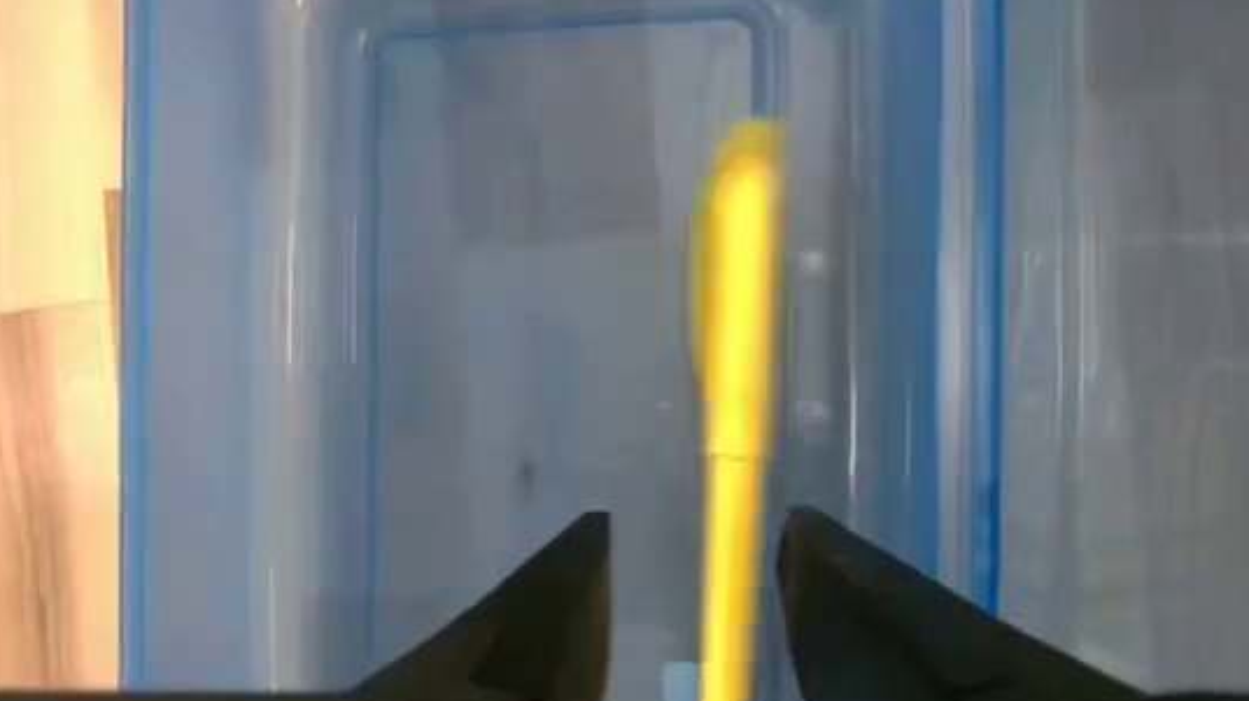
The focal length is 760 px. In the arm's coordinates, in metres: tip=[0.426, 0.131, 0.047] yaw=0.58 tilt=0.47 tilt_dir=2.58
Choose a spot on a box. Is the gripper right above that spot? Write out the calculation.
Box: at (245, 341)
Spot straight below the gripper: (726, 520)
Offset right in the picture ≈ -0.108 m
Offset up in the picture ≈ 0.038 m
Picture right, in the arm's axes = (cos(yaw), sin(yaw)) = (cos(0.58), sin(0.58)) = (0.836, 0.548)
Picture up, in the arm's axes = (-sin(yaw), cos(yaw)) = (-0.548, 0.836)
Move = offset right × picture right + offset up × picture up = -0.108 × (0.836, 0.548) + 0.038 × (-0.548, 0.836) = (-0.111, -0.027) m
Goal = tip + move = (0.426, 0.131) + (-0.111, -0.027) = (0.315, 0.104) m
Length of the move = √((-0.111)² + (-0.027)²) = 0.114 m
Lined up (within 0.02 m)? 0.114 ≥ 0.02, so no
